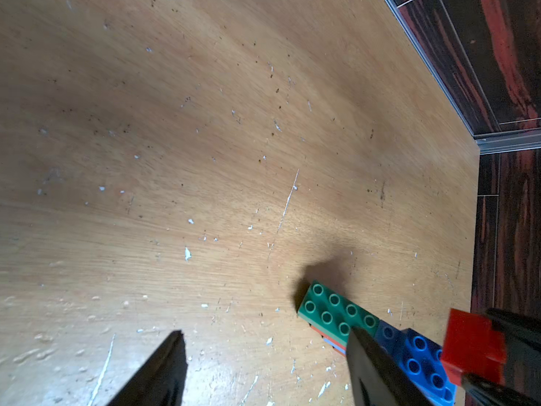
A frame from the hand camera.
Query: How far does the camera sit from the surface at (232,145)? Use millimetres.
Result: 194 mm.
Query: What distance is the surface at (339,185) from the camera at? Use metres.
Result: Around 0.28 m.
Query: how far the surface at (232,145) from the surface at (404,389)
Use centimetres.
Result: 17 cm or so.
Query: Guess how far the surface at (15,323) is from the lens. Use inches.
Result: 5 in, roughly.
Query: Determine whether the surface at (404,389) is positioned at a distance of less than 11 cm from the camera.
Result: yep
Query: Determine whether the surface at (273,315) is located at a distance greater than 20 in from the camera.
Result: nope
